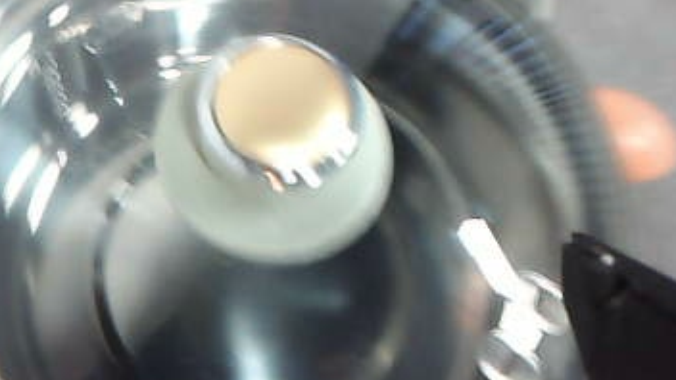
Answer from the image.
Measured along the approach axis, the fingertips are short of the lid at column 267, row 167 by 9.7 centimetres.
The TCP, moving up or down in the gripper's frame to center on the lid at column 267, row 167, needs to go 3.0 centimetres down.
